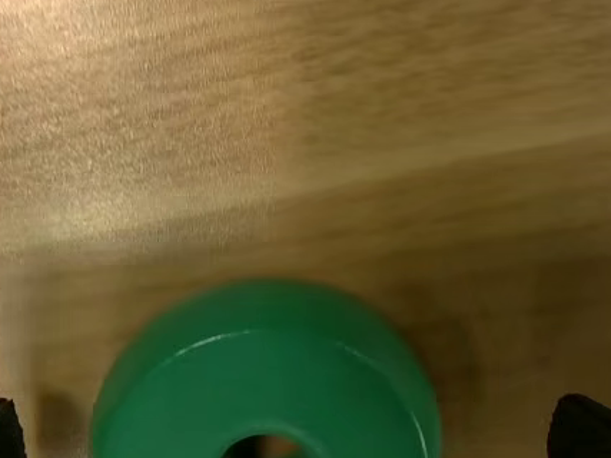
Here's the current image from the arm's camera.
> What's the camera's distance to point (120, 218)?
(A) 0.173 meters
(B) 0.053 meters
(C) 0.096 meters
C
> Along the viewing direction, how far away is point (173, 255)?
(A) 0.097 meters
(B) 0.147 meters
A
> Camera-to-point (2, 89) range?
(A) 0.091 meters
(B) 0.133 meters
A
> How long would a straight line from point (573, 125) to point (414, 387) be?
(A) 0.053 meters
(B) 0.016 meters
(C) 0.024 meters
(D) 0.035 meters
A
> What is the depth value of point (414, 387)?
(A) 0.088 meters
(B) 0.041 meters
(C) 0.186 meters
A
